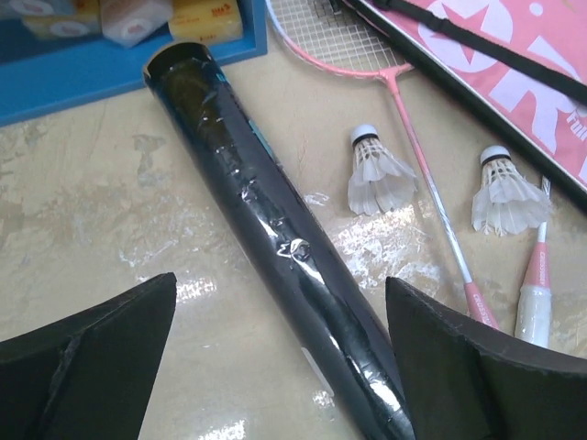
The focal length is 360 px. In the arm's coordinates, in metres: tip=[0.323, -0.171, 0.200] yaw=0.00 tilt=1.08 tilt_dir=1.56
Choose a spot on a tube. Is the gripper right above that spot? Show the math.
Tube: pixel (265, 229)
Spot straight below the gripper: (283, 295)
Offset right in the image: about -0.014 m
Offset up in the image: about 0.051 m
Image right, in the arm's axes = (cos(yaw), sin(yaw)) = (cos(0.00), sin(0.00)) = (1.000, 0.000)
Image up, in the arm's axes = (-sin(yaw), cos(yaw)) = (0.000, 1.000)
Move = offset right * image right + offset up * image up = -0.014 * (1.000, 0.000) + 0.051 * (0.000, 1.000) = (-0.014, 0.051) m
Target = tip + move = (0.323, -0.171) + (-0.014, 0.051) = (0.309, -0.120) m
Distance to move = sqrt((-0.014)^2 + 0.051^2) = 0.053 m
Lined up (within 0.02 m)? 0.053 >= 0.02, so no
